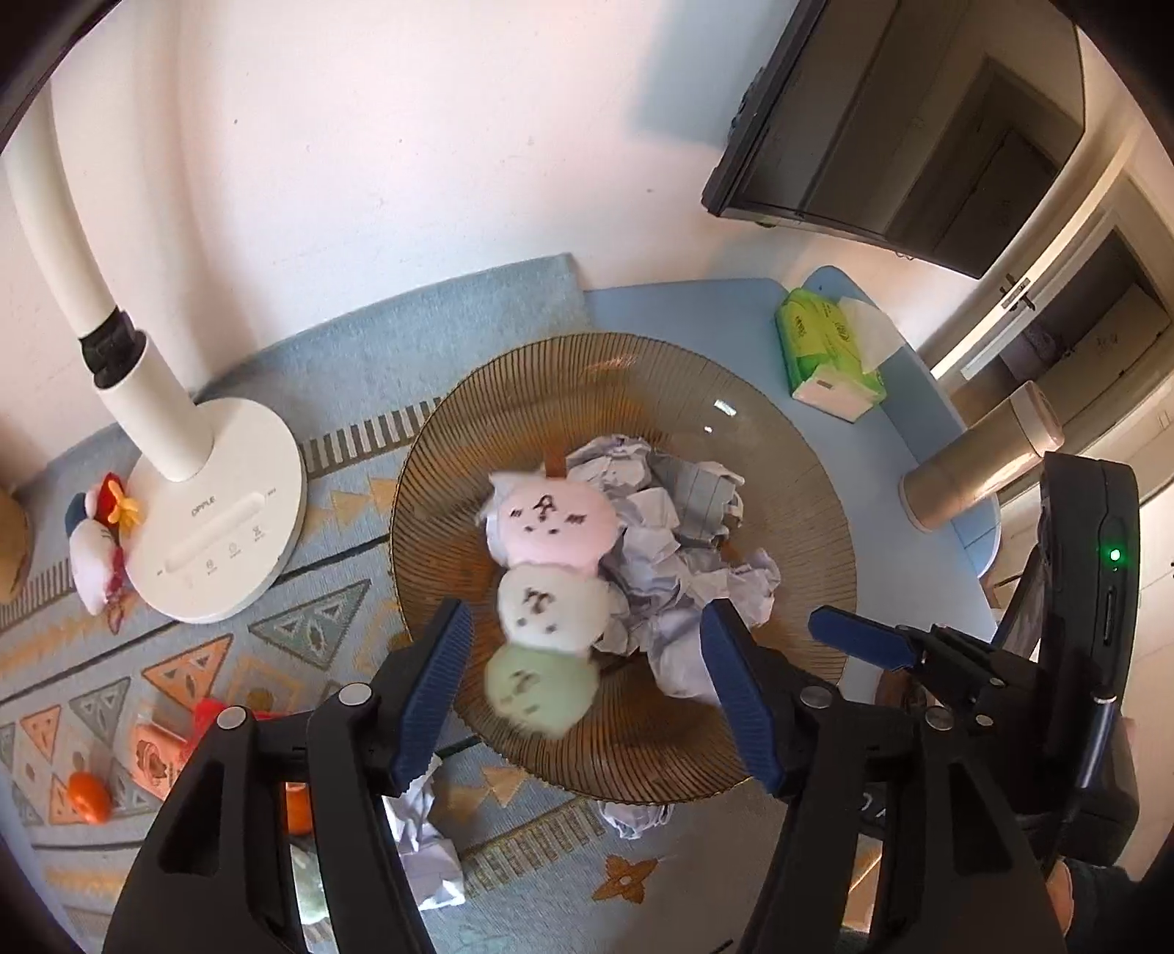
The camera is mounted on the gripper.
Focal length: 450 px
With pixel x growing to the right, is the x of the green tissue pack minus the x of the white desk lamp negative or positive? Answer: Positive.
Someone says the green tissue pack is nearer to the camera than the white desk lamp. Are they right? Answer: No.
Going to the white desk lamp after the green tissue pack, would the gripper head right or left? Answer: Left.
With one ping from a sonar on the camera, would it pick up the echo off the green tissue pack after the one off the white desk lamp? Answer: Yes.
